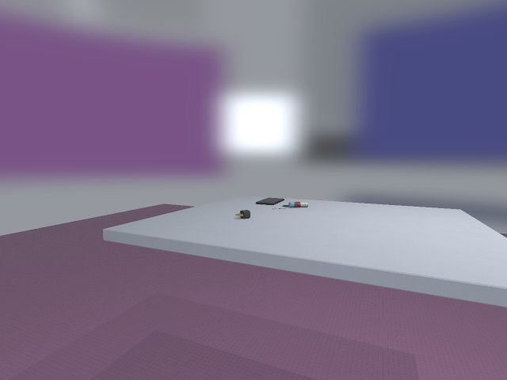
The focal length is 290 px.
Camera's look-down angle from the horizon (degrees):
6
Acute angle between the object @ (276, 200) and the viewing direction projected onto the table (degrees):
22
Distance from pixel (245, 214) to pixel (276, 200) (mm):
370
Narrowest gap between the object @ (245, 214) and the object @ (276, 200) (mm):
262
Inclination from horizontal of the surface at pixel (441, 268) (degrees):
0
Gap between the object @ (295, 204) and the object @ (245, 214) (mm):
240
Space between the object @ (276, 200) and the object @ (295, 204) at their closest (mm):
72
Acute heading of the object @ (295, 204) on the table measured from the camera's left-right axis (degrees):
11
